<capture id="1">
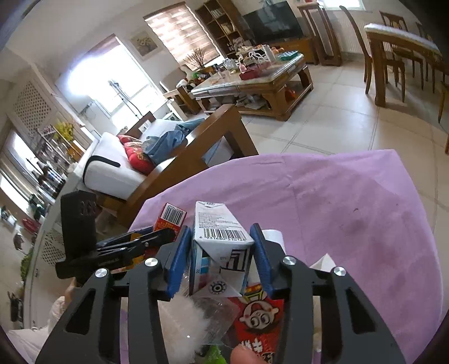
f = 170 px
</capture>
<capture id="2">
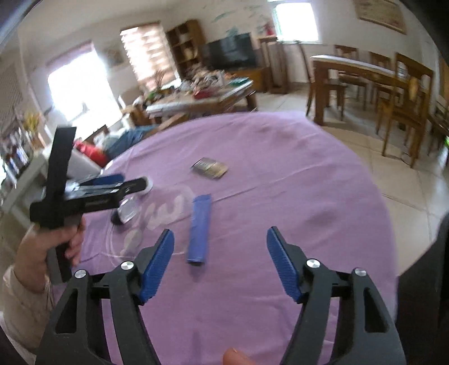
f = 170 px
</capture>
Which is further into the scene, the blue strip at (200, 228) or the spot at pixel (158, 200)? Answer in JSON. {"answer": "spot at pixel (158, 200)"}
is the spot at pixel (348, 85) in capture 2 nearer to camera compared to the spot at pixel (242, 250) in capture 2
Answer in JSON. {"answer": false}
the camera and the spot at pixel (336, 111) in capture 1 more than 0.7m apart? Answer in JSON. {"answer": true}
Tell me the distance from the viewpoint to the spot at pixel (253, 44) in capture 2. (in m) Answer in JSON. {"answer_m": 2.23}
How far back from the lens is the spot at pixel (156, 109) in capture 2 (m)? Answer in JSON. {"answer_m": 2.08}
